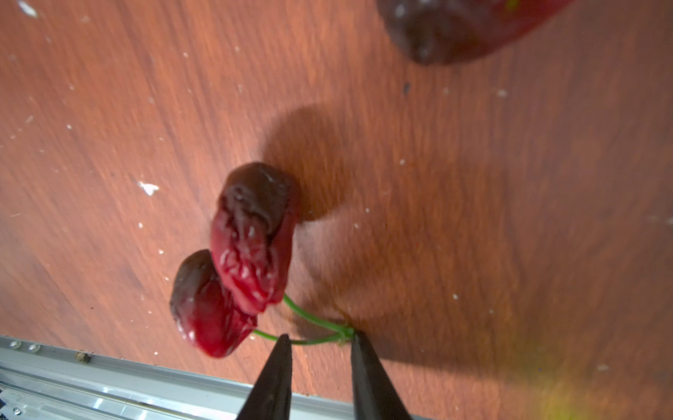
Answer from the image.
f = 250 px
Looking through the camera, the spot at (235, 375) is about 12.9 cm away.
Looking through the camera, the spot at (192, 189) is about 8.2 cm away.
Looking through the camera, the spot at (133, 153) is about 8.1 cm away.
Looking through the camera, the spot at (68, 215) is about 10.3 cm away.
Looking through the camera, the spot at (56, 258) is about 12.1 cm away.
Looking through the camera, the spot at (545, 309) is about 7.4 cm away.
